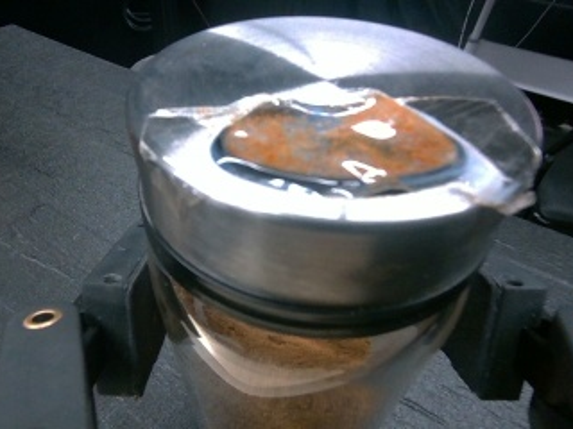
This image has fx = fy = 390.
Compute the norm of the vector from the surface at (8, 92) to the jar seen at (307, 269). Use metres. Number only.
0.397
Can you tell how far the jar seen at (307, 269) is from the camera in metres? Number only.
0.057
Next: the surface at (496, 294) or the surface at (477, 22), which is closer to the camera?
surface at (496, 294)
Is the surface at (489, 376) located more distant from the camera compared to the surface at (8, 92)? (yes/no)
no
